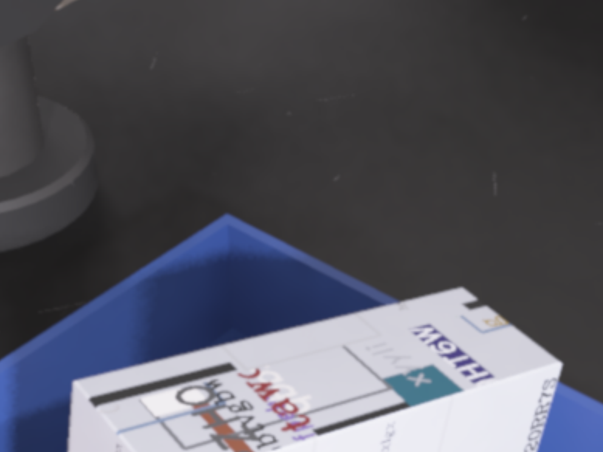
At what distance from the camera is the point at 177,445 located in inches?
15.92

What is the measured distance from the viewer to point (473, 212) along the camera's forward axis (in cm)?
80.5

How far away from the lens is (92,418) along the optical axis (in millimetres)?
420

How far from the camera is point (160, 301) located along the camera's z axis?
2.121 feet

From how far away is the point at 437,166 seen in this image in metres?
0.848

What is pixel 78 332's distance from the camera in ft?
1.985

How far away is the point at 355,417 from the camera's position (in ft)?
1.414

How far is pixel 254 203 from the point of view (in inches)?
31.96

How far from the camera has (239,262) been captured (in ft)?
2.215
